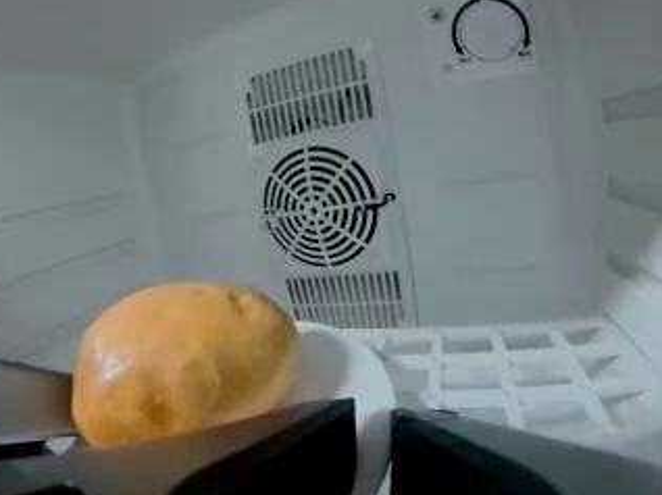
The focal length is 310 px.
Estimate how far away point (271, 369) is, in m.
0.12
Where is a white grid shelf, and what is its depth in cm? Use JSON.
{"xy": [517, 356], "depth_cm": 15.3}
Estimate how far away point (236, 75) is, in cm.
19.6
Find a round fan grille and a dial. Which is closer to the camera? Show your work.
Round fan grille: pixel (321, 204), depth: about 19.4 cm
Dial: pixel (490, 30), depth: about 15.4 cm
Comparison: 15.4 < 19.4
Closer: dial
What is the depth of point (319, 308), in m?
0.24
